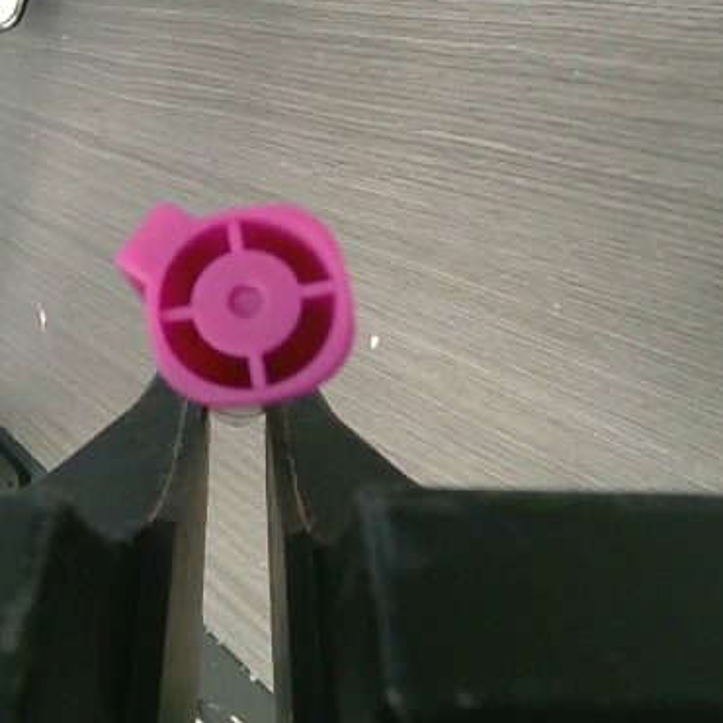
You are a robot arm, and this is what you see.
To fit around the pink marker, the fingers should spread 2 cm.
In this image, the depth of the pink marker is roughly 8 cm.
